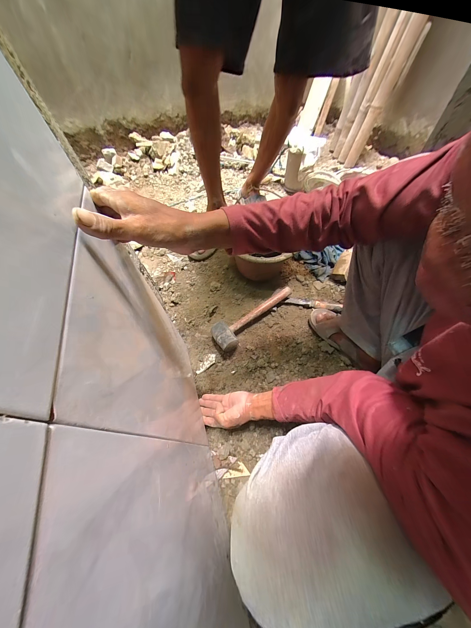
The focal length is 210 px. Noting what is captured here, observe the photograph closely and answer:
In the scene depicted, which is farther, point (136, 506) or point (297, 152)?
point (297, 152)

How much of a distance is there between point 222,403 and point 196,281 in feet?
1.482

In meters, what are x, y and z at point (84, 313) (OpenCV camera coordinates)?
(-0.131, -0.001, 0.180)

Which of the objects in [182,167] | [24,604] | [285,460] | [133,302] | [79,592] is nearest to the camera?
[24,604]

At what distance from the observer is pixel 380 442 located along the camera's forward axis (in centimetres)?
22.8

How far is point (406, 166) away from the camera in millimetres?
255

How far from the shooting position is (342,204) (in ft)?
0.990

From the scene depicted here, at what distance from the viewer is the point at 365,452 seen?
0.241 meters

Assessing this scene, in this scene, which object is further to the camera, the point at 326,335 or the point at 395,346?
the point at 326,335

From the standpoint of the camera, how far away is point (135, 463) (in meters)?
0.187

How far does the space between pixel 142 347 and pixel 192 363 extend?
39.4 centimetres

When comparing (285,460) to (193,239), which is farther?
(193,239)

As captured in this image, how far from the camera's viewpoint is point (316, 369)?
1.980 feet

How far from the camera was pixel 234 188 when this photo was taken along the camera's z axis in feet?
4.007

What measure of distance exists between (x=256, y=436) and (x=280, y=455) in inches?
13.81

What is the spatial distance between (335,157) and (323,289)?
109.5 cm

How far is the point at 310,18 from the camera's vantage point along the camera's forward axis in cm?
49.0

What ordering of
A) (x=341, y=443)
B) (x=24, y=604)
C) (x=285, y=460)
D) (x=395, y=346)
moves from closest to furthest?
(x=24, y=604) → (x=285, y=460) → (x=341, y=443) → (x=395, y=346)

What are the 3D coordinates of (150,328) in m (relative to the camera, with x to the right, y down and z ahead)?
(-0.145, 0.024, 0.356)

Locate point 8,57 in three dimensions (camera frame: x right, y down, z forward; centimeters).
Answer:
(-24.7, -27.9, 22.8)

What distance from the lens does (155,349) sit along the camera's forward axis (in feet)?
1.143

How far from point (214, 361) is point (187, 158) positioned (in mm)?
1312

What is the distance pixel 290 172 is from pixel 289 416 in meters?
1.140
